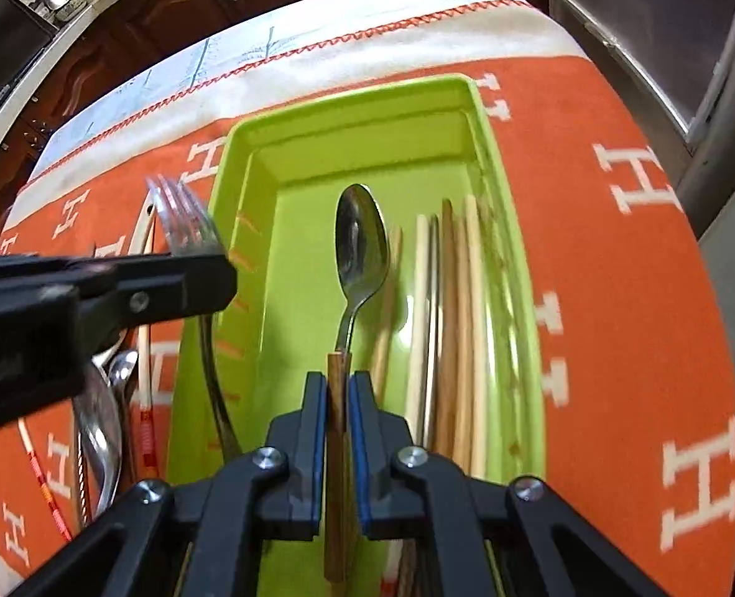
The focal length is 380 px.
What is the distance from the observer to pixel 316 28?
0.284 meters

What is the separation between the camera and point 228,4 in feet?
2.144

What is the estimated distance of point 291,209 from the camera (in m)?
0.194

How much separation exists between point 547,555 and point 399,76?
0.254m

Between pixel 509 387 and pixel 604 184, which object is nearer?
pixel 509 387

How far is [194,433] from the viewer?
0.123 metres

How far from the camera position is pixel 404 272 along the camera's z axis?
0.165 meters

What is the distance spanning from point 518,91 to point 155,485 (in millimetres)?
247

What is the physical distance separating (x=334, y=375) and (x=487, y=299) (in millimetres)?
69

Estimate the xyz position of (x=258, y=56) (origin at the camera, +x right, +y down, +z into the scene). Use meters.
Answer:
(-0.096, -0.222, 0.288)

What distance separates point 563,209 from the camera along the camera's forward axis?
158mm

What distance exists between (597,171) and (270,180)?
0.173 metres

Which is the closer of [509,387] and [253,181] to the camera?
[509,387]

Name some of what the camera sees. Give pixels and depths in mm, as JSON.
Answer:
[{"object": "metal spoon", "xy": [361, 244], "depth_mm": 143}]

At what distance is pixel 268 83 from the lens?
252 millimetres

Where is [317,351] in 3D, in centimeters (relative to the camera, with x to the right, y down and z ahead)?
(-2.1, 2.3, 16.2)

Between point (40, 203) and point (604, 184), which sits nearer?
point (604, 184)

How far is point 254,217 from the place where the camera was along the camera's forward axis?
6.91 inches
